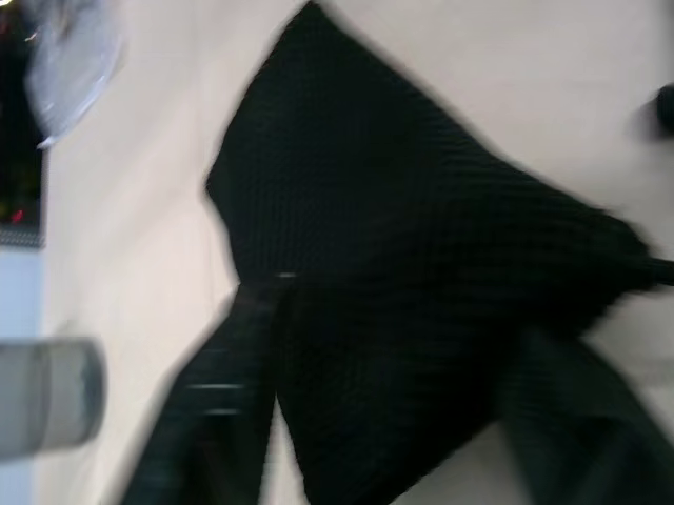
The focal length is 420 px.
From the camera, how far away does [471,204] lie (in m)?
0.08

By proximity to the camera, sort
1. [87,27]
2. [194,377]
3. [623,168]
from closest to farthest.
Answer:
[194,377]
[623,168]
[87,27]

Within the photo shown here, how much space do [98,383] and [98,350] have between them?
0.083ft

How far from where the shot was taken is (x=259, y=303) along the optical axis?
0.08m

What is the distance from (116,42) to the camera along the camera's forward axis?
35.6 centimetres

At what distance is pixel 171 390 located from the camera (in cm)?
6.4

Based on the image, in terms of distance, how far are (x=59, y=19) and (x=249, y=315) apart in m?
0.54

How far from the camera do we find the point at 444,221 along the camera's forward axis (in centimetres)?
8.2

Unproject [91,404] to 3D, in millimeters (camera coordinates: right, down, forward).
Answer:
(-182, 112, 305)

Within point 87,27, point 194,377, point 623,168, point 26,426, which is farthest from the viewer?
point 87,27

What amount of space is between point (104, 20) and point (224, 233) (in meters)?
0.33

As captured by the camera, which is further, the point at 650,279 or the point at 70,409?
the point at 70,409

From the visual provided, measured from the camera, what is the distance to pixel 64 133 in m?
0.43

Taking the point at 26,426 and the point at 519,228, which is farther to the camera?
the point at 26,426

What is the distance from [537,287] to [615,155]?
39mm

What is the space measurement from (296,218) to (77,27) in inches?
16.75

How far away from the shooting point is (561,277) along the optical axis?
0.07 meters

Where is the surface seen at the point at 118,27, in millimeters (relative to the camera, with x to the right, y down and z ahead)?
(-189, -197, 355)

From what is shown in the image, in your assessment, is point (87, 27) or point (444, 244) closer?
point (444, 244)

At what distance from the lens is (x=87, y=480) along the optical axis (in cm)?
30.8

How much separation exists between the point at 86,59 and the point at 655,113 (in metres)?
0.47

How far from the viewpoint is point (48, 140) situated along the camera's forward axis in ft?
1.56

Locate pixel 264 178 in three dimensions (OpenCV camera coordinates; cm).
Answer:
(-2.7, -2.8, 15.6)
